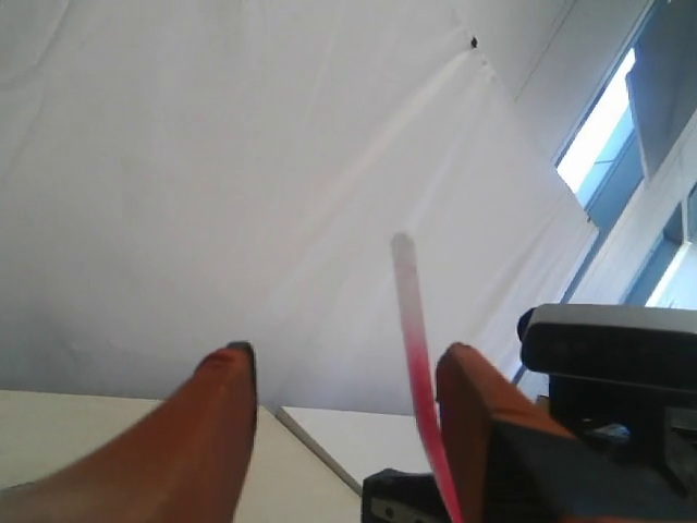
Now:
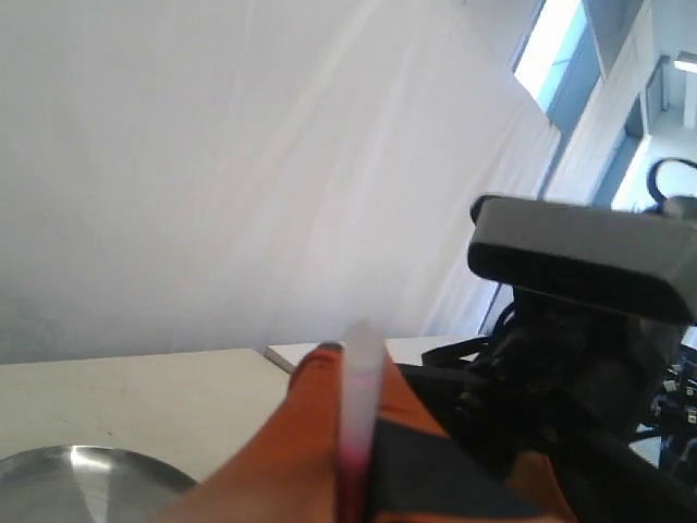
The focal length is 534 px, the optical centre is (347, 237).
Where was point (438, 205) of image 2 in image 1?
[468, 286]
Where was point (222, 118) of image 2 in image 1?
[273, 177]
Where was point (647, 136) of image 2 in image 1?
[686, 243]
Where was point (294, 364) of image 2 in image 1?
[305, 429]
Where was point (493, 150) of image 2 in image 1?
[529, 239]
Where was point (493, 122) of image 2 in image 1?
[532, 212]
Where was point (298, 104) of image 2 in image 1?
[346, 172]
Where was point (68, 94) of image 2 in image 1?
[138, 140]
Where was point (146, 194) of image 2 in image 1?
[191, 240]
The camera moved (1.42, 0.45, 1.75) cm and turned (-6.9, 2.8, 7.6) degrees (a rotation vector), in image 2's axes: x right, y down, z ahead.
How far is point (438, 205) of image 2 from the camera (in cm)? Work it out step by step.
Same point in image 1: (468, 286)
Lens distortion: small
Corrected for the turn = (468, 286) rotated by (6.9, -2.8, -7.6) degrees = (442, 207)
Parallax in x = 442 - 438 = 4 px, too small to triangulate
Depth by eye: about 164.5 cm
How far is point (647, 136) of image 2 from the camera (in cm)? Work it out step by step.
Same point in image 1: (686, 243)
Lens distortion: small
Corrected for the turn = (686, 243) rotated by (6.9, -2.8, -7.6) degrees = (648, 137)
Parallax in x = 648 - 647 = 1 px, too small to triangulate
Depth by eye: about 484.0 cm
